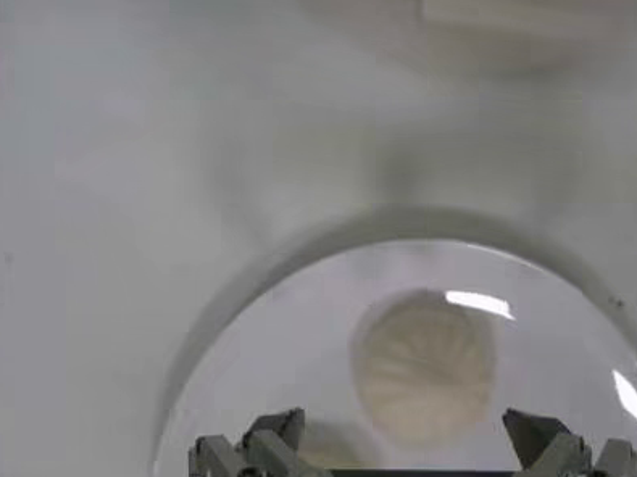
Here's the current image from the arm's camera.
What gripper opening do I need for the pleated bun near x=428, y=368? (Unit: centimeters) 9.0 cm.
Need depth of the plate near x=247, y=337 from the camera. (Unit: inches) 11.8 in.
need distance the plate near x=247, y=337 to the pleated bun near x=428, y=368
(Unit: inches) 4.4 in.
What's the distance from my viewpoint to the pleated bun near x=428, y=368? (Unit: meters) 0.328 m.
